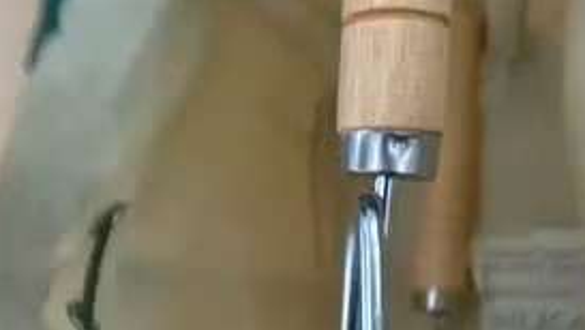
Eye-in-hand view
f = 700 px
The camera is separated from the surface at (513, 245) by 220mm.
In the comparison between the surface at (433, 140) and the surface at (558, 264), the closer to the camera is the surface at (433, 140).
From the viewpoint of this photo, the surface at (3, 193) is 130mm away.
